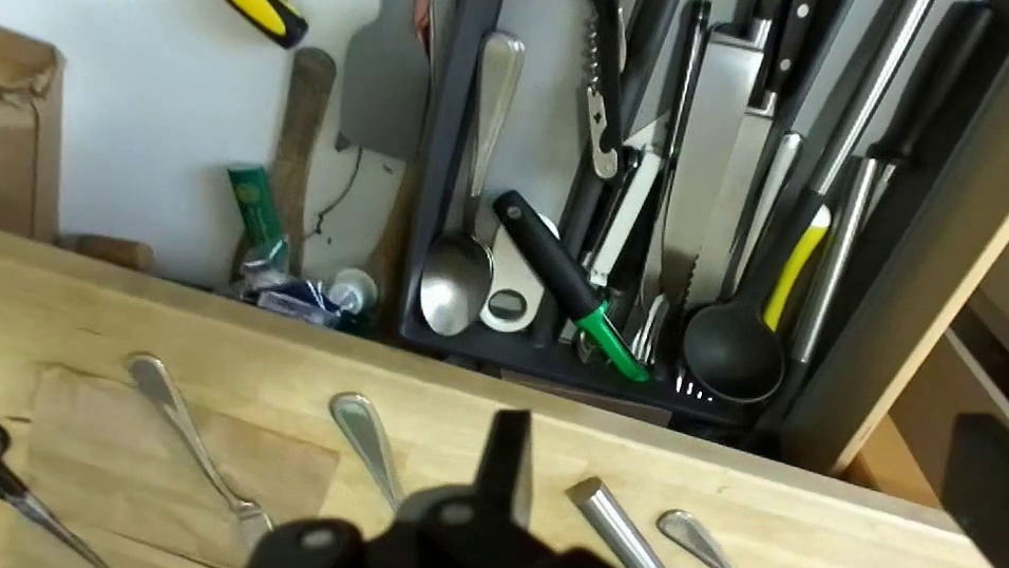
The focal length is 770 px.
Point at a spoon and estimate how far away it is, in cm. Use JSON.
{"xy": [459, 263], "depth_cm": 57.9}
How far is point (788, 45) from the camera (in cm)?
50.3
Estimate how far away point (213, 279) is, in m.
0.604
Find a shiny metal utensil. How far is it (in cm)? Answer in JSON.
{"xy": [149, 372], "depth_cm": 42.1}
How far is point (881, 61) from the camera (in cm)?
50.3
